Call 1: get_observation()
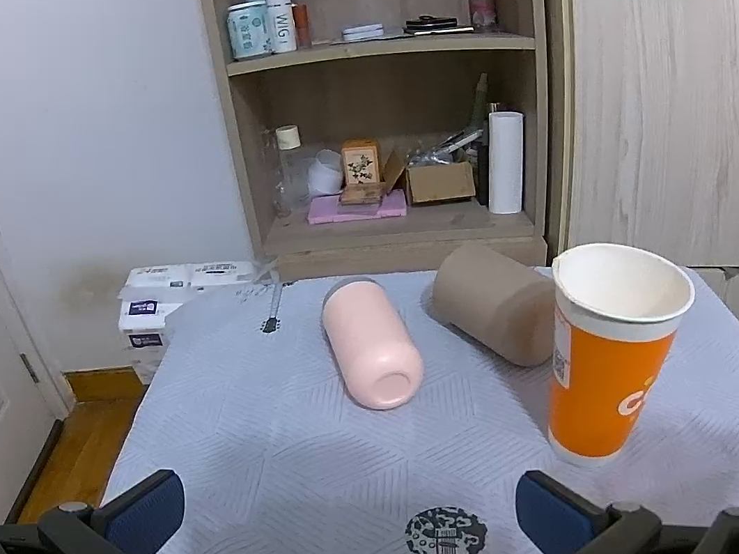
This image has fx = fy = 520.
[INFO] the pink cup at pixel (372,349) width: 6 centimeters
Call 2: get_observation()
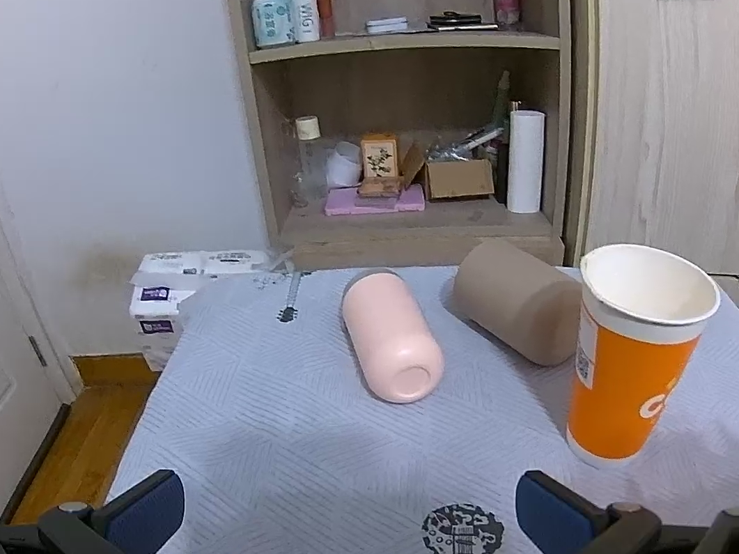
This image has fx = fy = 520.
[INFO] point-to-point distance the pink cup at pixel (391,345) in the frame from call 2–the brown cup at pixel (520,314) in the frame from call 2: 11 centimeters
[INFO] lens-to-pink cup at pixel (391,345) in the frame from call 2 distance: 37 centimeters
